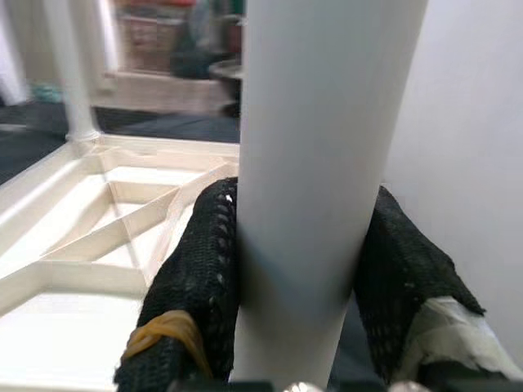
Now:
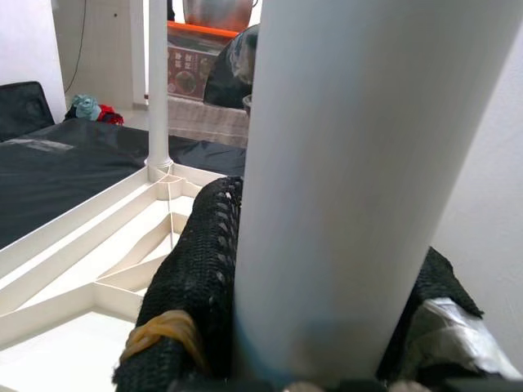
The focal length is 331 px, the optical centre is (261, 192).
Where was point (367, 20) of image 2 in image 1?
out of view
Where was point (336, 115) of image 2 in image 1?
out of view
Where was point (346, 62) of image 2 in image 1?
out of view
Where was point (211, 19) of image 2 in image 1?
out of view
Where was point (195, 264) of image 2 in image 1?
on the gripper
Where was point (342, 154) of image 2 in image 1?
out of view
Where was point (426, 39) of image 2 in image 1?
out of view
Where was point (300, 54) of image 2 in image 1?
out of view
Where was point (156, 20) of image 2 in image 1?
out of view
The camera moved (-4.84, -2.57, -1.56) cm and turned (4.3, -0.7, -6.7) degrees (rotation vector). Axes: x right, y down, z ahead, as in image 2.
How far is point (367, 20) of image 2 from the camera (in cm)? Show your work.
Same point in image 1: out of view, so can't triangulate
Estimated depth: about 4.9 cm
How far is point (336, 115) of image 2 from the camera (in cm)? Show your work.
Same point in image 1: out of view, so can't triangulate
Estimated depth: about 5.5 cm
